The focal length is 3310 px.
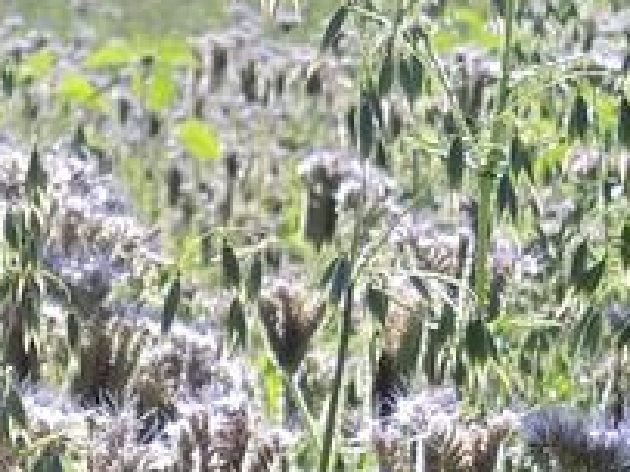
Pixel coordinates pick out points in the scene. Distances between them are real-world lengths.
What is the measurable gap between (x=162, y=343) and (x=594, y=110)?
4.12ft

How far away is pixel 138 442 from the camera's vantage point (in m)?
2.81

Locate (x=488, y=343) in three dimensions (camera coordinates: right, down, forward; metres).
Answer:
(0.14, 0.09, 2.67)

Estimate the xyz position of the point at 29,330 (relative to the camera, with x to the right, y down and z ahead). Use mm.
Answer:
(-270, 90, 3120)

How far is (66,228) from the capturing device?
3.78 m

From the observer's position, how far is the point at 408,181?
5559 mm

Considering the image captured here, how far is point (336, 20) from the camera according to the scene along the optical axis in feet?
9.11

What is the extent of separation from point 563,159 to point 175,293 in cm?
227

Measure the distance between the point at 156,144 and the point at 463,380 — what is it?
18.9ft

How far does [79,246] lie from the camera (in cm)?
373

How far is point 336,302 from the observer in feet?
8.50

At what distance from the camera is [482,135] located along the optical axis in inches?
121

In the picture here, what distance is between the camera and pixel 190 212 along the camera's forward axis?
7231 millimetres

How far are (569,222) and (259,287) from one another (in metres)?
1.66

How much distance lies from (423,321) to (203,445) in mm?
601

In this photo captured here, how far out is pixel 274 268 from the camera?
556 centimetres

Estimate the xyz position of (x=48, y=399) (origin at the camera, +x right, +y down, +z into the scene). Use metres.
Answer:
(-0.24, 0.15, 3.00)
